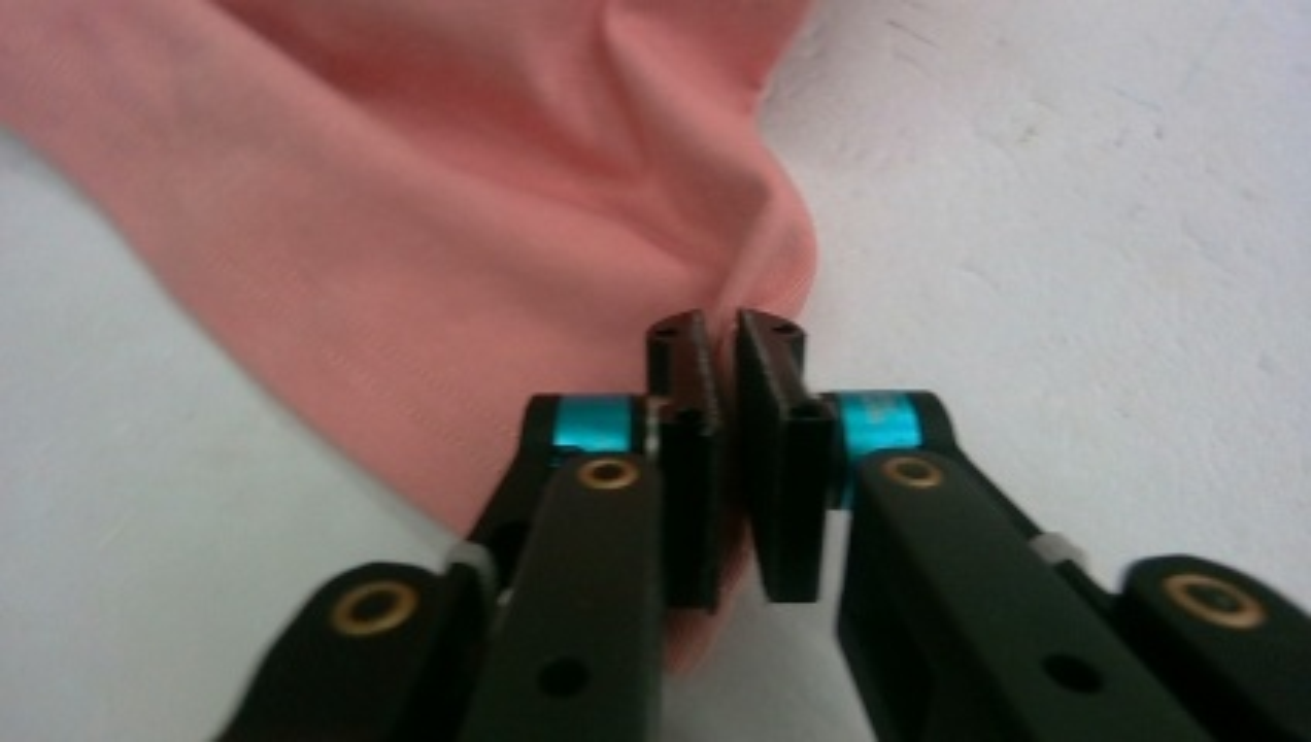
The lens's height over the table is 4.1 in.
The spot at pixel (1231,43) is 0.0 in above the table.
